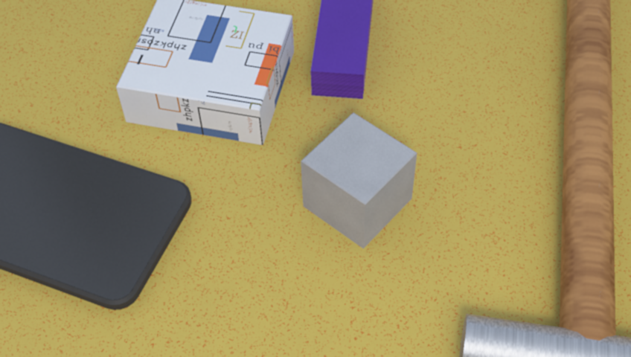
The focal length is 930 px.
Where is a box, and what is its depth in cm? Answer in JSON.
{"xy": [207, 70], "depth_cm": 49.8}
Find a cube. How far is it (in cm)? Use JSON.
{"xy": [358, 179], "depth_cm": 44.2}
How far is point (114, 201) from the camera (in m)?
0.48
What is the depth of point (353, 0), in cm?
54.2
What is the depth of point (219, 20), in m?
0.52
